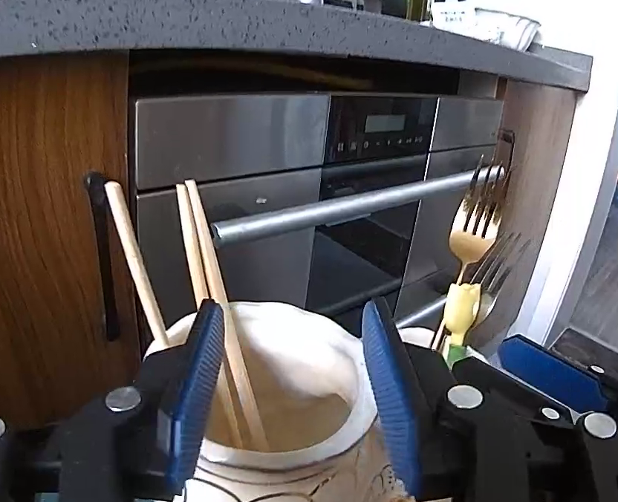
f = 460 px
Question: Find a grey counter. Give the pixel, then the depth in m.
Answer: (71, 27), 0.236 m

Question: Estimate the camera's range to point (602, 126). Report lengths in m.
Answer: Around 0.911 m.

Question: Give an estimate of the distance between point (18, 153) and point (387, 223). Report lengths in m.
Answer: Around 0.446 m.

